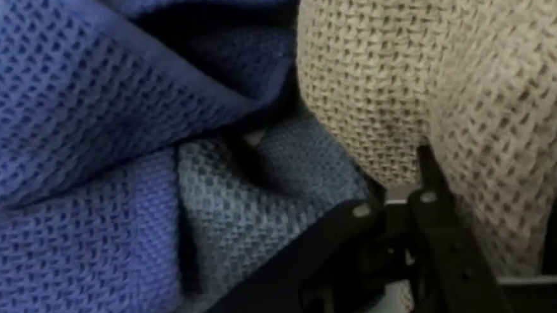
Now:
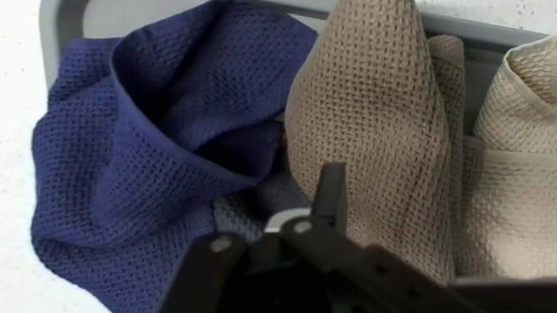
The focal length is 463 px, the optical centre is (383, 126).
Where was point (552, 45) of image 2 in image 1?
out of view
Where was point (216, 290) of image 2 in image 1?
on the gripper
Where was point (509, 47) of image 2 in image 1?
out of view
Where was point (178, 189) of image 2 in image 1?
[94, 92]
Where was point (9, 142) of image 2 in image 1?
out of view
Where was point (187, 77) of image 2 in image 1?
out of view
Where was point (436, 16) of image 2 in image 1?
out of view
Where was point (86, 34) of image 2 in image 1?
out of view
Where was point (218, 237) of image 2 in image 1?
on the gripper
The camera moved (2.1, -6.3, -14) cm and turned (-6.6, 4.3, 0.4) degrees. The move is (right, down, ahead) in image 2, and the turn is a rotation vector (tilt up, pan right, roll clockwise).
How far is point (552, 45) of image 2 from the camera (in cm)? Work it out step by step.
Match in image 1: out of view, so can't triangulate
Estimated depth ~ 30.0 cm
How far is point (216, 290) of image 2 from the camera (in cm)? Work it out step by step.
Match in image 1: it moves with the camera, so can't triangulate
Estimated depth ~ 9.0 cm
